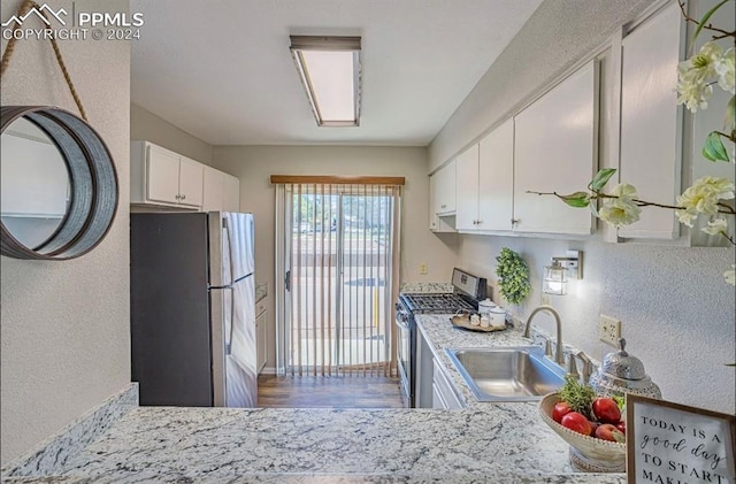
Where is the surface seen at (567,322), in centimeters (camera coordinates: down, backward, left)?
(40, -188, -98)

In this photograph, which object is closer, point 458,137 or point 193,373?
point 193,373

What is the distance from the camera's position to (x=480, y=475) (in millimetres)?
833

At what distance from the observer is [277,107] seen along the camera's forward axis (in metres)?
2.79

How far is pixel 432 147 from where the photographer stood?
381 cm

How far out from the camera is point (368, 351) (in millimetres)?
4117

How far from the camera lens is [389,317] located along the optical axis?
161 inches

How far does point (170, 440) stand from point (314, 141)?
10.8ft

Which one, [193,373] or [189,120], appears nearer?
[193,373]

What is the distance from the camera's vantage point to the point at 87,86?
3.24 ft

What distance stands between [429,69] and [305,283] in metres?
2.57

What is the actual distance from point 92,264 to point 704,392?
5.48ft

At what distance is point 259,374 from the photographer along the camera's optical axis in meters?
4.00

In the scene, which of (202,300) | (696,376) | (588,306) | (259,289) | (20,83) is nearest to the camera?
(20,83)

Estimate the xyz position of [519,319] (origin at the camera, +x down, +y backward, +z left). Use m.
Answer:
(0.51, -2.51, -0.99)

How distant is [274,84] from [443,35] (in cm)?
109

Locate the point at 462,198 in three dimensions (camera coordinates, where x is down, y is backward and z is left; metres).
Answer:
(-0.31, -2.69, -0.67)

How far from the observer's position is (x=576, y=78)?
126cm

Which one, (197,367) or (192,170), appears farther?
(192,170)

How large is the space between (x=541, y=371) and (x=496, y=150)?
1155 mm

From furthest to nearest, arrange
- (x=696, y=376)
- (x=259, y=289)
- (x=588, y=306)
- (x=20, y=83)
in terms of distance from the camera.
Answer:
(x=259, y=289), (x=588, y=306), (x=696, y=376), (x=20, y=83)

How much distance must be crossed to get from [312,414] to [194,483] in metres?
0.45

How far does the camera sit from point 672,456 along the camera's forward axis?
29.0 inches
